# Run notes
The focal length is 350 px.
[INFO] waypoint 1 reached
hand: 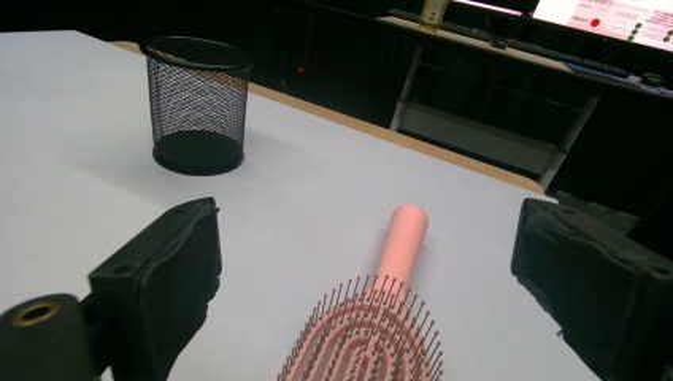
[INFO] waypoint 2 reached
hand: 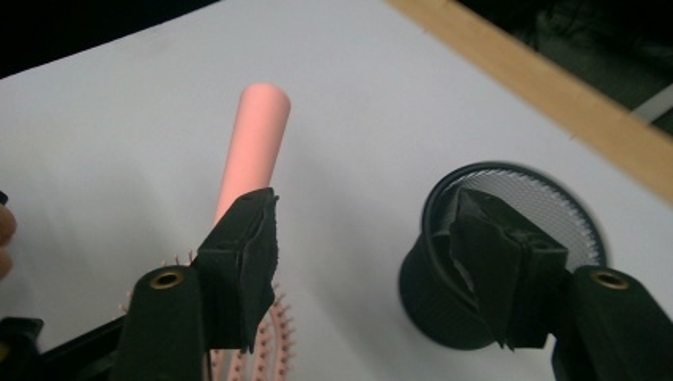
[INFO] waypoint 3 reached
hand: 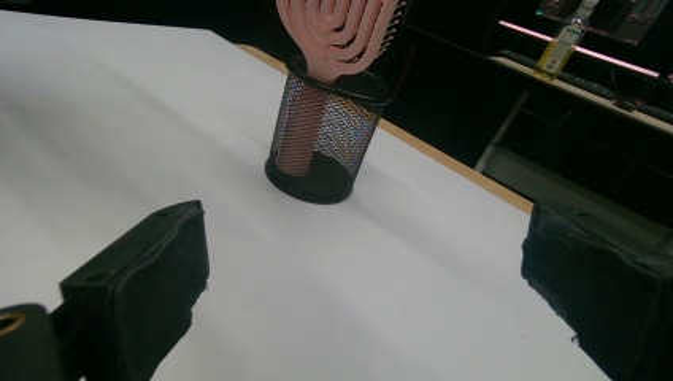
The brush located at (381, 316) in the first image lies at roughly 19.5 centimeters from the camera.
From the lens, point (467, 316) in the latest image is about 23.7 centimeters away.
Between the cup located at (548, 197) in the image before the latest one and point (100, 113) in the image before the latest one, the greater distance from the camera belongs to point (100, 113) in the image before the latest one.
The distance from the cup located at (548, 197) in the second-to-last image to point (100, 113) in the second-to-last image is 39.2 centimeters.
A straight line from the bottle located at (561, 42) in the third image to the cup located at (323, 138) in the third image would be 114.5 centimeters long.
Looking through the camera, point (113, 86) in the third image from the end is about 43.6 centimeters away.
